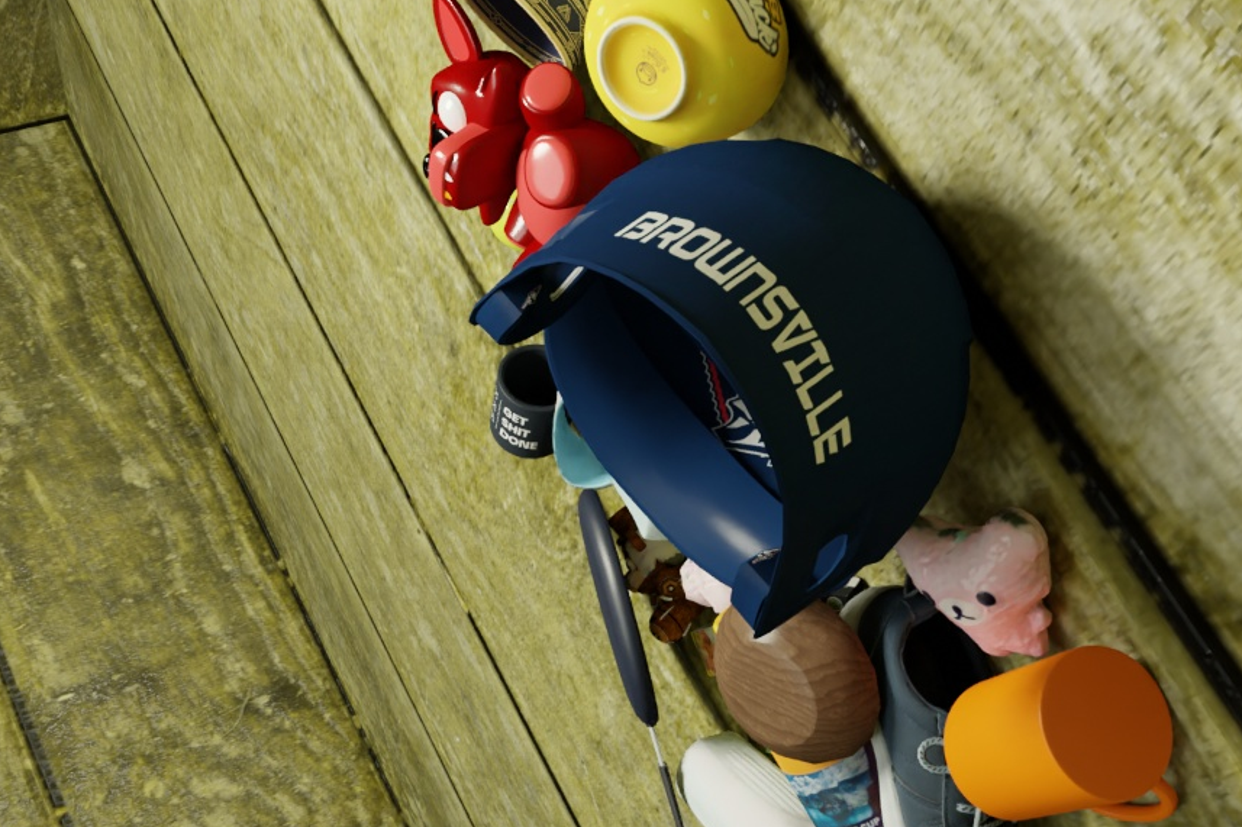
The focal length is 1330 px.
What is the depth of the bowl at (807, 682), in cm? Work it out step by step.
Edge pixels: (715, 679), (877, 679)
Real size ~ 9.6 cm
Size in the image = 877 - 715 = 162 px
Distance from the camera = focal length * real size / size in the image = 1330 * 9.6 / 162 = 78.8 cm
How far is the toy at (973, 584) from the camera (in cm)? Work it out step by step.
Edge pixels: (894, 549), (1050, 550)
Real size ~ 8.5 cm
Size in the image = sqrt((1050 - 894)**2 + (550 - 549)**2) = 156 px
Distance from the camera = focal length * real size / size in the image = 1330 * 8.5 / 156 = 72.5 cm
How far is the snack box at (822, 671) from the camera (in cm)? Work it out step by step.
Edge pixels: (826, 601), (820, 762)
Real size ~ 11.2 cm
Size in the image = sqrt((826 - 820)**2 + (762 - 601)**2) = 161 px
Distance from the camera = focal length * real size / size in the image = 1330 * 11.2 / 161 = 92.5 cm
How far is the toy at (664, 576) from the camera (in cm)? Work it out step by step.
Edge pixels: (624, 507), (685, 637)
Real size ~ 11.7 cm
Size in the image = sqrt((685 - 624)**2 + (637 - 507)**2) = 144 px
Distance from the camera = focal length * real size / size in the image = 1330 * 11.7 / 144 = 108.1 cm
